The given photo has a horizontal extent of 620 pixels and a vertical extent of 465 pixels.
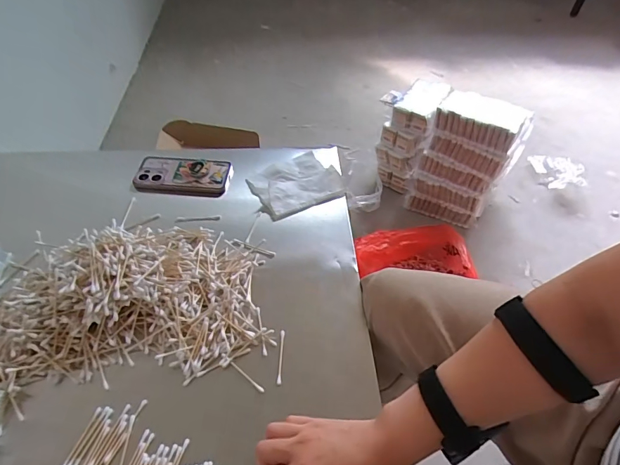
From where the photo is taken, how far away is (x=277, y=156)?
2.494 feet

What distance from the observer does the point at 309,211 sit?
67.4 cm

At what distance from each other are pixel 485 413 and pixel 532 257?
97.6cm

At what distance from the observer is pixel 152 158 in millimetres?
744

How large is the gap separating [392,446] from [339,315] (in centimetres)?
22.4

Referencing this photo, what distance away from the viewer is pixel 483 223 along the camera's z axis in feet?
4.03

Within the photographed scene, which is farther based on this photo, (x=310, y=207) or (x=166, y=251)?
(x=310, y=207)

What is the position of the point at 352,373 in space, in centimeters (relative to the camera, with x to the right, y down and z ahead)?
(5.3, 17.5, 50.3)

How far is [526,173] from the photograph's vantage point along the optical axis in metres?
1.41

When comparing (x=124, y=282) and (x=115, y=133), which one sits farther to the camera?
(x=115, y=133)

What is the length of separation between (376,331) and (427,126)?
73.9 cm

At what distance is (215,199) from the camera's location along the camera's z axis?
0.70 metres

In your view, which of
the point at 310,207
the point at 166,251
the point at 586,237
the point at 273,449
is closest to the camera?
the point at 273,449

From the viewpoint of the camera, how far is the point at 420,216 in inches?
50.26

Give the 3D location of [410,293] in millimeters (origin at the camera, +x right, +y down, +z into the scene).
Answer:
(126, 77, 508)

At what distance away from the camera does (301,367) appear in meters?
0.51

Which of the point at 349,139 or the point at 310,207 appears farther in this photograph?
the point at 349,139

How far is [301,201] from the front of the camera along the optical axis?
688 millimetres

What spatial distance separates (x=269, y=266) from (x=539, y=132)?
146.8 cm

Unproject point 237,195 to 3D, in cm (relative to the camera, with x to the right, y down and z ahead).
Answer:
(-12.4, -6.4, 69.7)

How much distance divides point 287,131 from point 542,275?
0.95 metres

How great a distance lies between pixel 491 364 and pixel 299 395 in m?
0.24

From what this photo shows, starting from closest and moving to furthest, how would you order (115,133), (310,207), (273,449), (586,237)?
(273,449) → (310,207) → (586,237) → (115,133)
